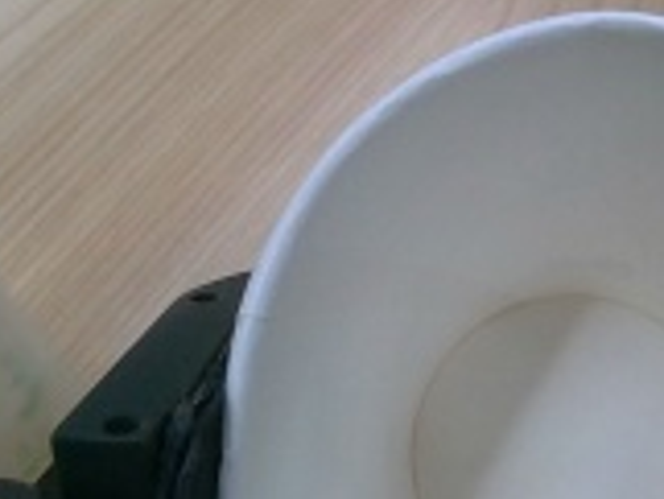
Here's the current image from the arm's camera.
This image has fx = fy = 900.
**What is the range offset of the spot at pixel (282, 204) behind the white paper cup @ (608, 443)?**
The spot at pixel (282, 204) is farther by 63 mm.

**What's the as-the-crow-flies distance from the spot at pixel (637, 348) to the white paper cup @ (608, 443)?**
About 15 mm, straight-line.

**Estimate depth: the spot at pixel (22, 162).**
It's roughly 202 mm from the lens.

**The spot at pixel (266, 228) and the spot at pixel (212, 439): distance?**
About 115 mm.

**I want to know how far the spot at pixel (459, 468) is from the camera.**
The depth is 134 mm.

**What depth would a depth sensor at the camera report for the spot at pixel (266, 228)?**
191 mm from the camera.

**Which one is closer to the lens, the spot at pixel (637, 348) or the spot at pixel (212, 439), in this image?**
The spot at pixel (212, 439) is closer to the camera.

